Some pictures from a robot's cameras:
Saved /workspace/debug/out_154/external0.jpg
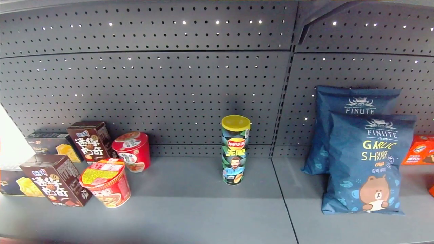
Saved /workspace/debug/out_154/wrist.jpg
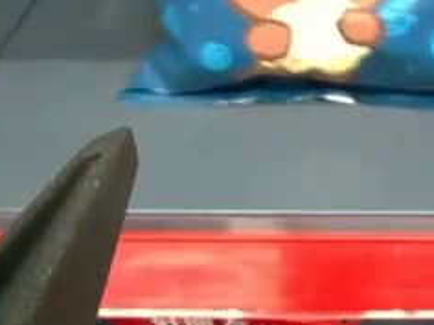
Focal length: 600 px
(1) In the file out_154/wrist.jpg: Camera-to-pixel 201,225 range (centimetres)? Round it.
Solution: about 27 cm
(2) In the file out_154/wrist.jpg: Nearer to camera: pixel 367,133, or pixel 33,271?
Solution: pixel 33,271
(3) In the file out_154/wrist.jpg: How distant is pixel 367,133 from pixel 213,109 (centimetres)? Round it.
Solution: about 8 cm
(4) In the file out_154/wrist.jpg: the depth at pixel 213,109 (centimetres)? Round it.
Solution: about 32 cm
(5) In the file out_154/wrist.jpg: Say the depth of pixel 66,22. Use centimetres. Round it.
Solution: about 41 cm
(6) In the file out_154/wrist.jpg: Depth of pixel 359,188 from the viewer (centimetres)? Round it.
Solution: about 27 cm
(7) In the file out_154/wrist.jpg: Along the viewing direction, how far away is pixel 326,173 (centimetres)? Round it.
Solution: about 28 cm
